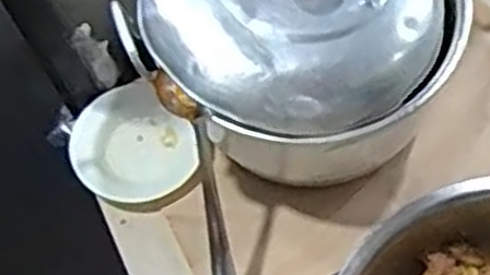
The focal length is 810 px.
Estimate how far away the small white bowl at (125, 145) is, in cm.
75.0
